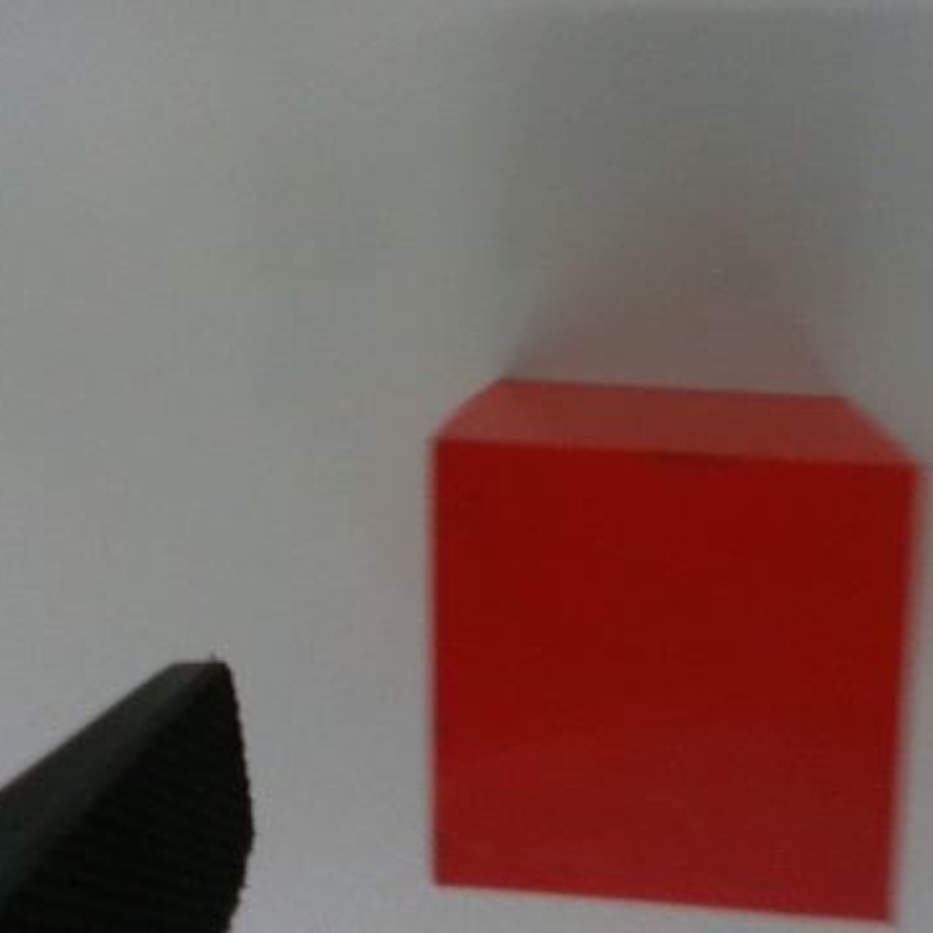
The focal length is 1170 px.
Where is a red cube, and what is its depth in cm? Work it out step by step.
Position in the image: (667, 651)
Endpoints: (436, 662), (904, 691)
Size in the image = sqrt((904 - 436)^2 + (691 - 662)^2) = 469 px
Actual size: about 5.3 cm
Distance = focal length * actual size / size in the image = 1170 * 5.3 / 469 = 13.2 cm
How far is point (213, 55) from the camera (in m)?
0.155
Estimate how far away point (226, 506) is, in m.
0.167
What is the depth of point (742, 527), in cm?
12.6
